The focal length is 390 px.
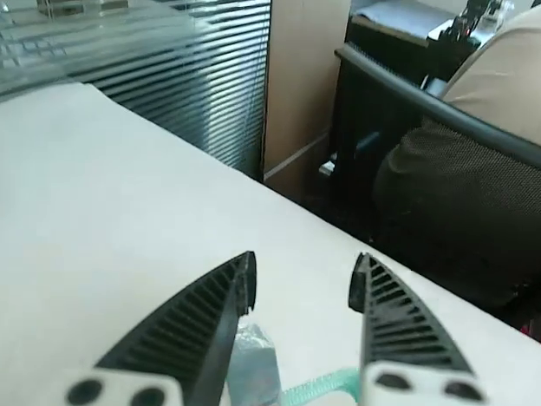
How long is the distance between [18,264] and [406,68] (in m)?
1.389

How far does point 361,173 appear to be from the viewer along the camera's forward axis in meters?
0.763

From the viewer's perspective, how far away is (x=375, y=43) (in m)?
1.447

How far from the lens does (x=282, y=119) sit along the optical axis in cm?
124.9

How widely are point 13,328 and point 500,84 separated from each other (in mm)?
745

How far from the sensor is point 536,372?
1.345 ft

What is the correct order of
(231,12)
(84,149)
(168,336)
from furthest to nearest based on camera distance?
(231,12), (84,149), (168,336)

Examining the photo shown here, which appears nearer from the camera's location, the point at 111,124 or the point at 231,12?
the point at 111,124

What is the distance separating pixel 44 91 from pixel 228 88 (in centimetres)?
51.3

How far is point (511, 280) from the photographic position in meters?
0.674

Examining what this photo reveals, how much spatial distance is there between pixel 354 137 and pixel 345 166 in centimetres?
9.1

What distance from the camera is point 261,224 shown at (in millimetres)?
516

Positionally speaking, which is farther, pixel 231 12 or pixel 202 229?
pixel 231 12

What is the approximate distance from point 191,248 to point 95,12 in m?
0.547

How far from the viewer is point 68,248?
442 mm

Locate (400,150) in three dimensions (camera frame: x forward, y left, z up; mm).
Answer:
(730, -244, 99)

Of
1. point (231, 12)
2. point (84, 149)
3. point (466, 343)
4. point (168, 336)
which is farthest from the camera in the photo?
point (231, 12)

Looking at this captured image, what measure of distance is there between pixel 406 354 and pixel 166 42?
3.058 ft

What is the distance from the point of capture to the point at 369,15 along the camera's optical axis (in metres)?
1.445

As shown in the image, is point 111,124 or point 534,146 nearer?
point 534,146

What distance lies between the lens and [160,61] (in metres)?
0.899

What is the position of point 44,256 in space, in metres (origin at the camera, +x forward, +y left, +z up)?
(0.430, 0.243, -0.057)

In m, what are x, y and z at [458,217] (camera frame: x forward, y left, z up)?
(0.645, -0.312, -0.024)
